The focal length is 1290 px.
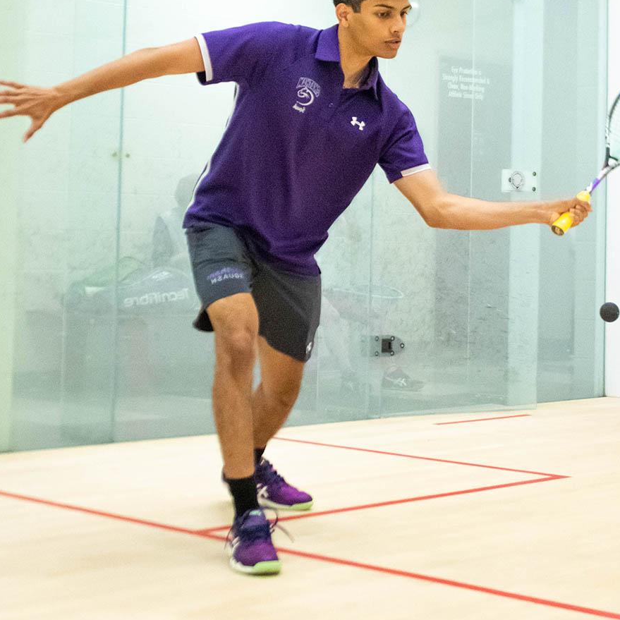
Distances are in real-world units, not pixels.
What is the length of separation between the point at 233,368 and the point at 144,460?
4.59ft

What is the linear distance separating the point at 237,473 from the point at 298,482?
0.97m

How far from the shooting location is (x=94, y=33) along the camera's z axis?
12.5 ft

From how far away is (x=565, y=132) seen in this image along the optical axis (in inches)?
224

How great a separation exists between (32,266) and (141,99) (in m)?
0.64

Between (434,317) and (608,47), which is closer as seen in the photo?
(434,317)

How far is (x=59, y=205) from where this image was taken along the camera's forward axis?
147 inches

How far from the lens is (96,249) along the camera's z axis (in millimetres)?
3842

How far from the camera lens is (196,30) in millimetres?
4077

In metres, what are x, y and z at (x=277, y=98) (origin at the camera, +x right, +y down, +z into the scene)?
(-0.06, -0.39, 2.36)

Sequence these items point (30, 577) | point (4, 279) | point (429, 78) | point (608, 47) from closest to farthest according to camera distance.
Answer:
point (30, 577), point (4, 279), point (429, 78), point (608, 47)

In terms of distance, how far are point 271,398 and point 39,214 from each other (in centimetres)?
135

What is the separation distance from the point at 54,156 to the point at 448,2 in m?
1.92

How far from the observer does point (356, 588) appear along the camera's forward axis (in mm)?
2005

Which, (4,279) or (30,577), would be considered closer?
(30,577)

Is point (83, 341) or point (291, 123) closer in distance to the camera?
point (291, 123)

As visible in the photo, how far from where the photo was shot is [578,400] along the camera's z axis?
574 cm

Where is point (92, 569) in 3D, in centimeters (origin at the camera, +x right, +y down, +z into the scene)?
(-35, 42, 212)

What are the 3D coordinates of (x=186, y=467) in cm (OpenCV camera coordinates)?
(-32, 41, 340)

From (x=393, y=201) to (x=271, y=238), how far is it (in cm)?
240

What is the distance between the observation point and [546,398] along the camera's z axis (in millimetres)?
5657

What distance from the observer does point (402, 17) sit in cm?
236

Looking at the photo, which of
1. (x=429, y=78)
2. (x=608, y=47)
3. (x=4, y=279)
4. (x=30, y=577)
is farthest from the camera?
(x=608, y=47)
